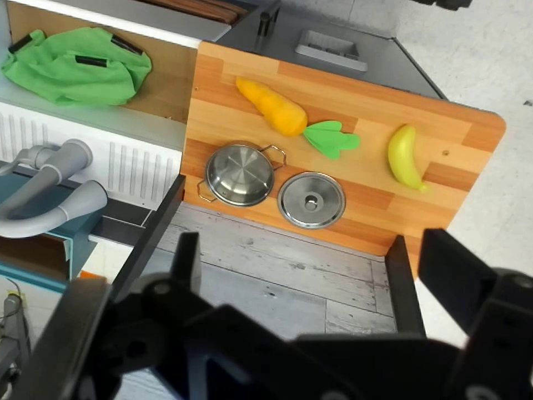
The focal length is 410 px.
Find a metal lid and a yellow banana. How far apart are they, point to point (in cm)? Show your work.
Metal lid: pixel (311, 196), depth ≈ 59.9 cm
Yellow banana: pixel (402, 164), depth ≈ 51.7 cm
Difference across the image ≈ 10.9 cm
Depth difference = 59.9 − 51.7 = 8.2 cm
Straight-line distance = √(difference across the image² + depth difference²) = √(10.9² + 8.2²) = 13.6 cm
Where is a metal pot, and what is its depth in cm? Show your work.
Location: (239, 176)
Edges: (204, 169), (273, 178)
Span in the image = √((273 − 204)² + (178 − 169)²) = 70 px
Actual span ≈ 9.9 cm
Distance from the camera = focal length × actual span / span in the image = 410 × 9.9 / 70 = 58.0 cm
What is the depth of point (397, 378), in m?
0.077
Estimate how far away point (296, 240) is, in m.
0.619
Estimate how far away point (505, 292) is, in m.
0.101
